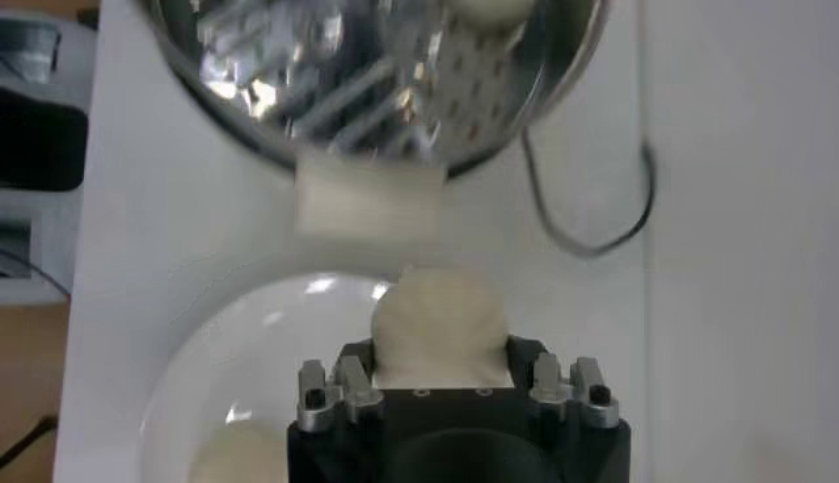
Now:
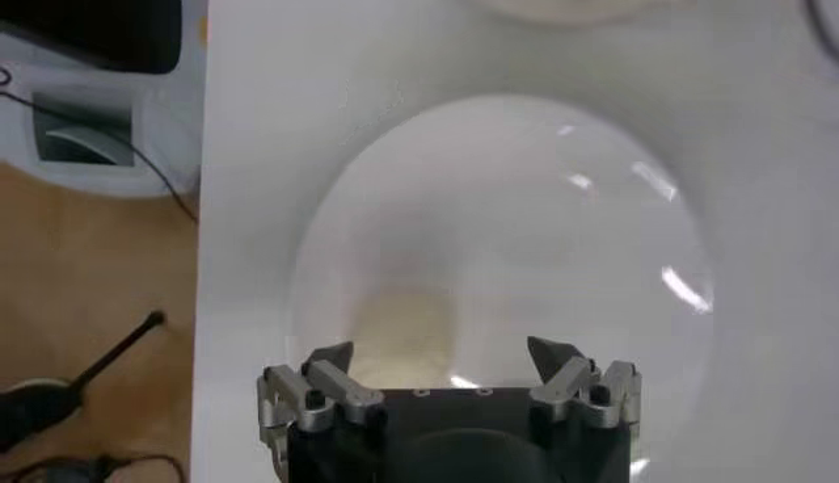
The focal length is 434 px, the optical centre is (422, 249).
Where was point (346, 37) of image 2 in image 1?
[196, 227]
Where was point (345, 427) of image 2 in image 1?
on the gripper
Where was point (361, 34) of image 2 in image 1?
[208, 224]
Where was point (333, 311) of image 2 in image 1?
[181, 449]
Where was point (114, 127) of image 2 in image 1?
[11, 240]
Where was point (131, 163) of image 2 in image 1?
[28, 277]
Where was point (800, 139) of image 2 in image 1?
[553, 283]
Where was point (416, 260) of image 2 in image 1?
[253, 399]
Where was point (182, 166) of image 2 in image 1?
hidden
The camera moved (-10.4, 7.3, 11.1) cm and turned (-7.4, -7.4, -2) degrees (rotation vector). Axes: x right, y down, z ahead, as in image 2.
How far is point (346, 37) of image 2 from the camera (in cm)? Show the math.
Same point in image 1: (196, 227)
Lens distortion: small
With the camera's turn undone = (196, 227) rotated by (7.4, 7.4, 2) degrees = (262, 166)
Disparity in y = 166 - 37 = 129 px
Pixels from centre = 166 - 249 = -83 px
Depth = (focal length * move down - pixels from centre * move ahead) / disparity = (434 * 7.3 - (-83) * 11.1) / 129 = (3168.2 - (-921.3)) / 129 = 4089.5 / 129 = 31.7 cm
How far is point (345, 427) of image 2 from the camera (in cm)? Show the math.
Same point in image 1: it moves with the camera, so can't triangulate
Estimated depth: about 14.7 cm
